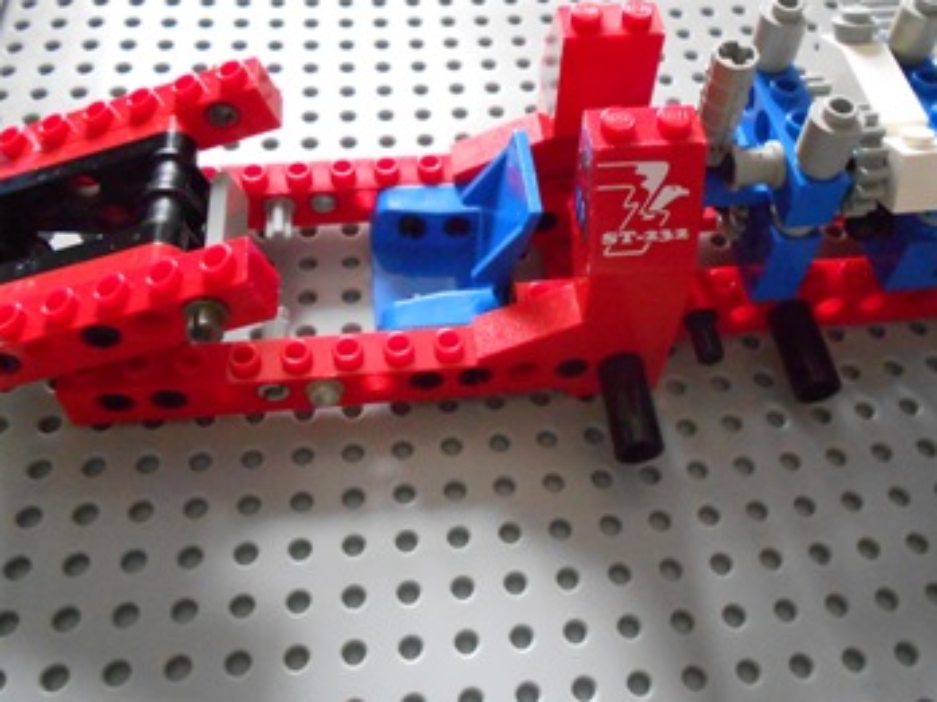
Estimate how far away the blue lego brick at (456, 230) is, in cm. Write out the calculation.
Endpoints: (523, 132), (378, 328)
Actual size ≈ 4.2 cm
Size in pixels = √((523 − 378)² + (328 − 132)²) = 244 px
Focal length ≈ 910 px
Depth = focal length × actual size ÷ size in pixels = 910 × 4.2 ÷ 244 = 15.7 cm
